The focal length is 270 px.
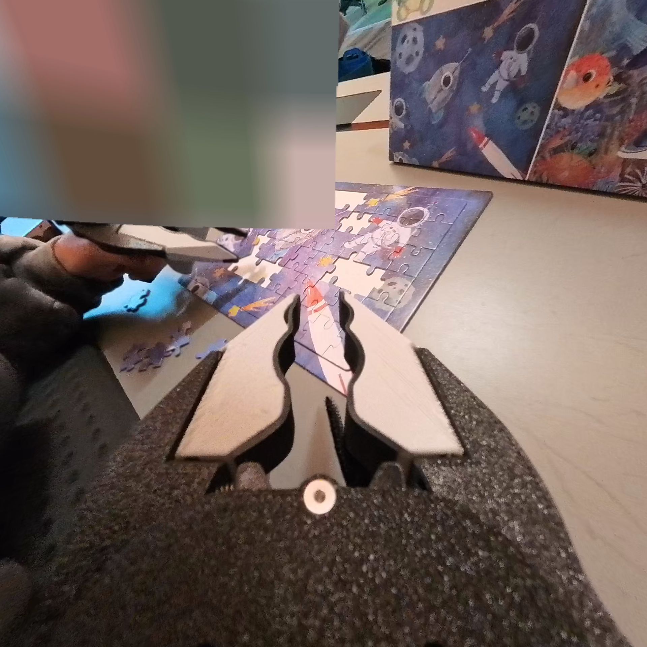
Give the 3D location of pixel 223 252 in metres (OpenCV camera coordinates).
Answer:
(-0.099, -0.071, 0.270)

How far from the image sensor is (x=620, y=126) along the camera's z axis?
173 mm

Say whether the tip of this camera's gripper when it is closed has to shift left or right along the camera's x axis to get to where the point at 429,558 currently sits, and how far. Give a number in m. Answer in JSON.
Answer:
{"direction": "right", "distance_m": 0.018}

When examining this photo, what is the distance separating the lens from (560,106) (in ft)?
0.62

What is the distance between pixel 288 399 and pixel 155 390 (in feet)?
0.80

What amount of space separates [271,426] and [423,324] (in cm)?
15.3

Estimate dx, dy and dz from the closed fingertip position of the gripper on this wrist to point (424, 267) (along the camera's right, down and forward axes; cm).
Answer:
(8.3, -3.0, 6.8)

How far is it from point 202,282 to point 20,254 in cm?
18.1

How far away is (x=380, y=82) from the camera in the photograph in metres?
0.47

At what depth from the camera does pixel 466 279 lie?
0.657 feet

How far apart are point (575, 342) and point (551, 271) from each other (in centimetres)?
5.3

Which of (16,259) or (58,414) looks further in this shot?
(16,259)

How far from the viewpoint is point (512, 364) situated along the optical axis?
15.9 centimetres

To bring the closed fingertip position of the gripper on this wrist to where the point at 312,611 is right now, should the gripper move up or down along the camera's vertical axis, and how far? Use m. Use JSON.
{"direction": "down", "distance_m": 0.056}

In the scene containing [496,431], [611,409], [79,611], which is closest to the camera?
[79,611]

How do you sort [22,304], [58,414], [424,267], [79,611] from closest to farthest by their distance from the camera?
[79,611], [424,267], [58,414], [22,304]

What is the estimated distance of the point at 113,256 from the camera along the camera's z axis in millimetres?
272

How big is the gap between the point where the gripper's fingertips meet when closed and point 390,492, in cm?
11.2

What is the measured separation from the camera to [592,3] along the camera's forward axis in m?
0.16

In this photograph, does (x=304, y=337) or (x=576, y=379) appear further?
(x=304, y=337)

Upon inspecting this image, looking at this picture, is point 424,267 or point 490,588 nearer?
point 490,588

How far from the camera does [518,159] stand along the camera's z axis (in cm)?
22.2

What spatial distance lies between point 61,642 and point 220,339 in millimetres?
241

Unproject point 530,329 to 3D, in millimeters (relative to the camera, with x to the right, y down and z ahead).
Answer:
(126, 4, 165)

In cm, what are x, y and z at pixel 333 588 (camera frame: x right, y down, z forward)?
(0.1, 4.0, 4.1)

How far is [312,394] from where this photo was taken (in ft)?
0.65

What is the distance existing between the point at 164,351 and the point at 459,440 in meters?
0.30
